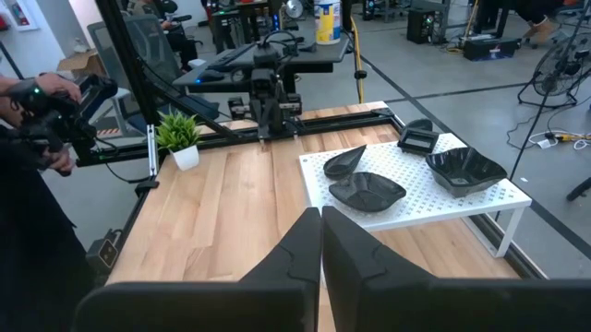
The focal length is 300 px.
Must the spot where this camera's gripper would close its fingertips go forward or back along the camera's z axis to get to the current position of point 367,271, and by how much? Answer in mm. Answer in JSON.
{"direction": "back", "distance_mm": 47}

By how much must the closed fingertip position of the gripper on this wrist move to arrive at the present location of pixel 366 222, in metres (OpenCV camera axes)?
(0.095, 0.061, 0.322)

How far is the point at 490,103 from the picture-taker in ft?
9.229

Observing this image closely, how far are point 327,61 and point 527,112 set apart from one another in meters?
2.434

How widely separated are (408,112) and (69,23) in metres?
5.416

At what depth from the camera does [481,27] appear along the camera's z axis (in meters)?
4.314

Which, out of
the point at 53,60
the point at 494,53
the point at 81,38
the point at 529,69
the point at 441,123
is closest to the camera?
the point at 441,123

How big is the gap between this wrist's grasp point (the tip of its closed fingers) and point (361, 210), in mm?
332

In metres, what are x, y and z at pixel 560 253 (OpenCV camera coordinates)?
(1.282, 0.411, 1.425)

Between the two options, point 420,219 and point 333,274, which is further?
point 420,219

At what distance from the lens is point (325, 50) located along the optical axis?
1237mm

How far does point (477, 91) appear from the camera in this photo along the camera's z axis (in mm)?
3056

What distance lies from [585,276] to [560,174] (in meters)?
0.826

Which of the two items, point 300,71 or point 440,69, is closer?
point 300,71

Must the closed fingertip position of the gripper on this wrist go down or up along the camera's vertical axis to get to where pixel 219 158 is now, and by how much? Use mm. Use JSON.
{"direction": "up", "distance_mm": 46}

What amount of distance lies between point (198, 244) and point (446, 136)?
1.806 feet

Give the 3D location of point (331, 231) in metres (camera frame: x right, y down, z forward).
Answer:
(0.011, 0.018, 0.085)

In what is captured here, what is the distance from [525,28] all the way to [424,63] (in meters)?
1.777

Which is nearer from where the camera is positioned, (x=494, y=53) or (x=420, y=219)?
(x=420, y=219)

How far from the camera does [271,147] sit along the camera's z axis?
2.981ft

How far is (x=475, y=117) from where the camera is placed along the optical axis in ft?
8.613

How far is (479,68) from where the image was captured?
11.799 ft

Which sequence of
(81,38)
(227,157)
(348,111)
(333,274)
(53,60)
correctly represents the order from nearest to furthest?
(333,274) < (227,157) < (348,111) < (53,60) < (81,38)

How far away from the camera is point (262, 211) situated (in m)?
0.671

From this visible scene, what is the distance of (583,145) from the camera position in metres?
2.131

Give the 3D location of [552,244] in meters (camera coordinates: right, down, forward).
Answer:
(1.285, 0.383, 1.468)

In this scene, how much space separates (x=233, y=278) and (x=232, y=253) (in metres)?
0.059
